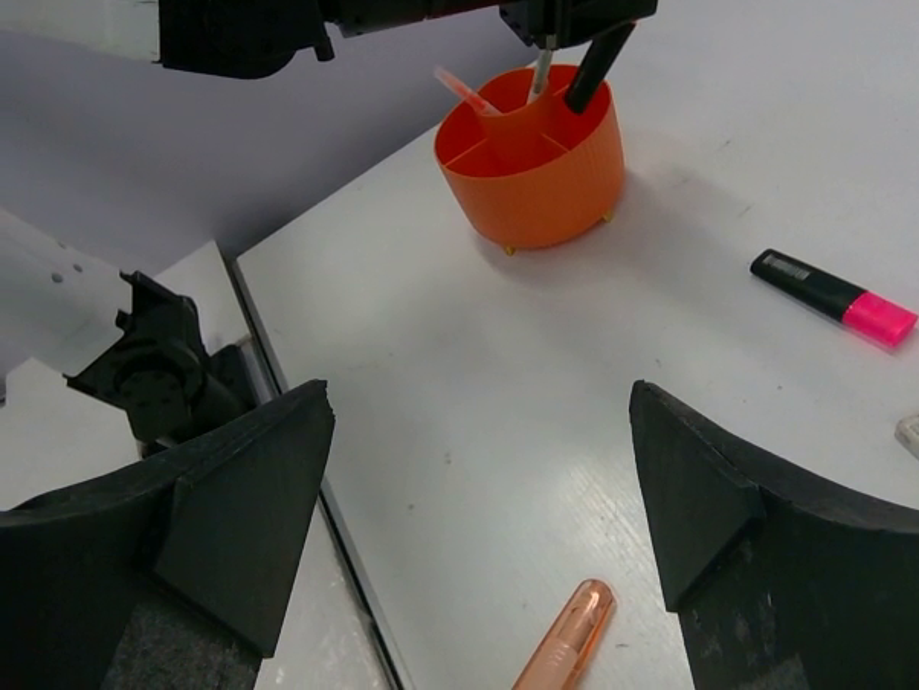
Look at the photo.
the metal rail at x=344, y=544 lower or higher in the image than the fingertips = Lower
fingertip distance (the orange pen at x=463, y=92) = 34.6 centimeters
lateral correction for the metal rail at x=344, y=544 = Left
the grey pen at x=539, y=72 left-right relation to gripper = Right
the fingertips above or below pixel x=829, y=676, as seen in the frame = Above
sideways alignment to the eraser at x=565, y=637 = Right by 3.9 centimeters
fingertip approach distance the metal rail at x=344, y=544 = 6.2 centimeters
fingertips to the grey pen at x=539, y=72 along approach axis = 32.6 centimeters
